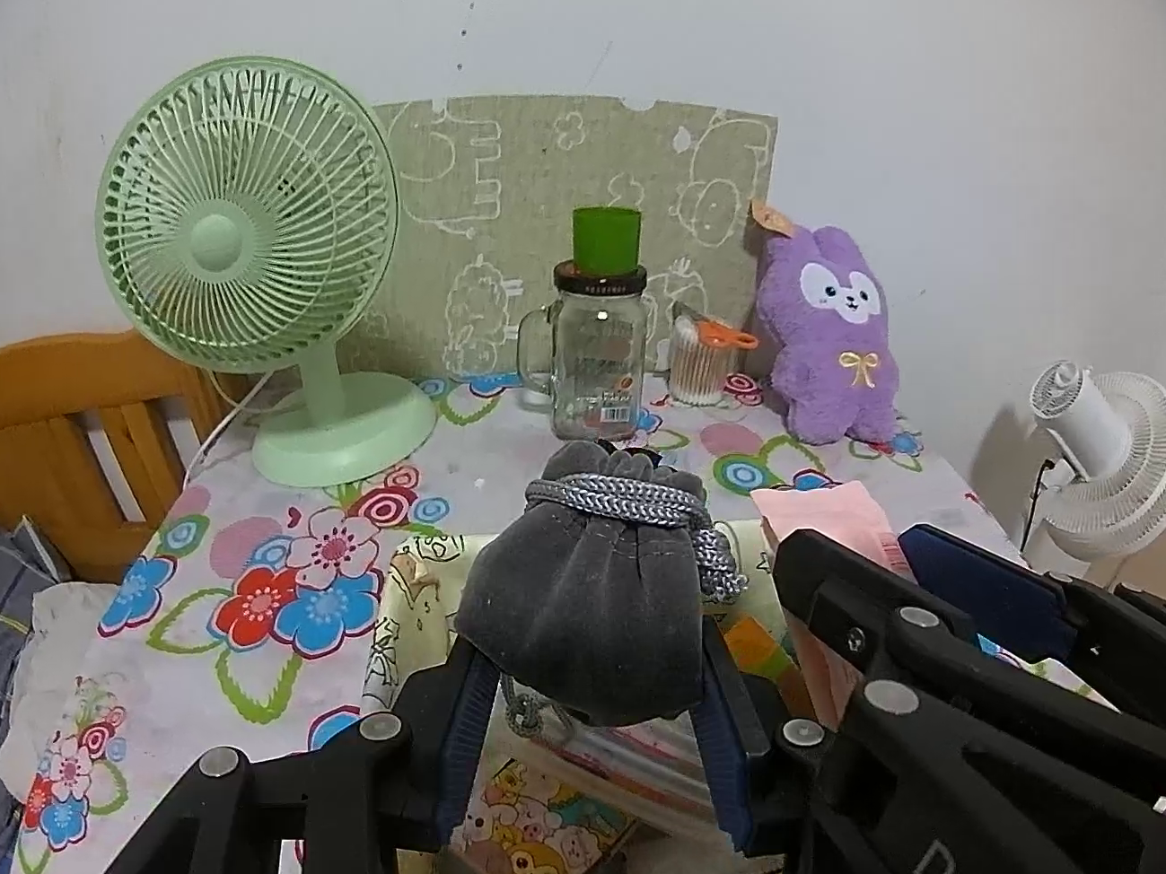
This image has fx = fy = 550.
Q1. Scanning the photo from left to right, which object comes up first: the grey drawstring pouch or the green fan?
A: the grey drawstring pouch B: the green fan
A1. B: the green fan

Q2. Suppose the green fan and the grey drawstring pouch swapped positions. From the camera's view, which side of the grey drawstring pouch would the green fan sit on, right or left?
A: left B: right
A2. B: right

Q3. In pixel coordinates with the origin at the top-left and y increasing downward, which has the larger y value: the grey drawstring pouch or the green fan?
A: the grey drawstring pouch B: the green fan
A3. A: the grey drawstring pouch

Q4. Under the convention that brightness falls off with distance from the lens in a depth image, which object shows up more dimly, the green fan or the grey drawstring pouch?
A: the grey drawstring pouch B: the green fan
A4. B: the green fan

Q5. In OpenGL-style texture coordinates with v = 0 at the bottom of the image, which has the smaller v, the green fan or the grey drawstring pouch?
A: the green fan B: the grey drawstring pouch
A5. B: the grey drawstring pouch

